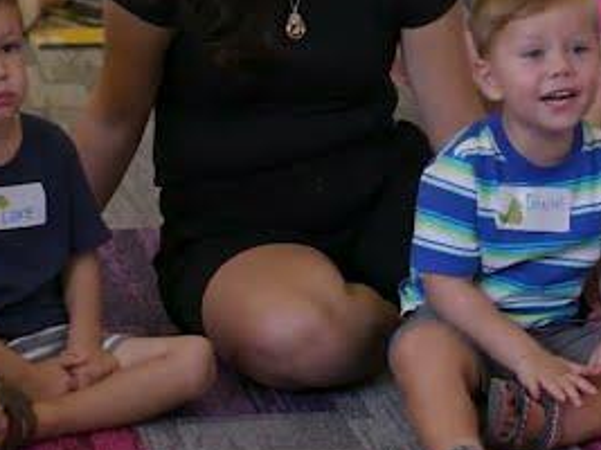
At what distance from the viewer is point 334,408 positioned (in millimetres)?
3022

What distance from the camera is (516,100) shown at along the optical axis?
282 cm

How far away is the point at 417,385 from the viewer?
110 inches

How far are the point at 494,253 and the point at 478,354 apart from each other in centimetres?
14

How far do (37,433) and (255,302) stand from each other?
0.35m

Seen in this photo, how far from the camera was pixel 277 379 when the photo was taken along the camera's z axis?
3.04m

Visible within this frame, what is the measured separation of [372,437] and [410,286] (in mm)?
211

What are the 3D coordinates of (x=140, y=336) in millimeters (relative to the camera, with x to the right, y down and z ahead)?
(-236, 164, 3272)

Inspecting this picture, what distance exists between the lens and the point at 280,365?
9.86 ft

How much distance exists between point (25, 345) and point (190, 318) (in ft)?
0.98

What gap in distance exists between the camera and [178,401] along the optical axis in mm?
2951

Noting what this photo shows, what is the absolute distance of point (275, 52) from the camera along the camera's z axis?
3073 mm

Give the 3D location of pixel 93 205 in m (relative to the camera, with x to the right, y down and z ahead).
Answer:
(-0.28, -0.03, 2.96)

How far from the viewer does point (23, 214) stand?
2.90m

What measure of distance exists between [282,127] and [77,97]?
1.69m

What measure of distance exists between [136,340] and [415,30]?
61cm

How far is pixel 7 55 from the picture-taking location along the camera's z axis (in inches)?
112

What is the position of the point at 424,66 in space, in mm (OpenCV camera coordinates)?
(179, -229, 3162)
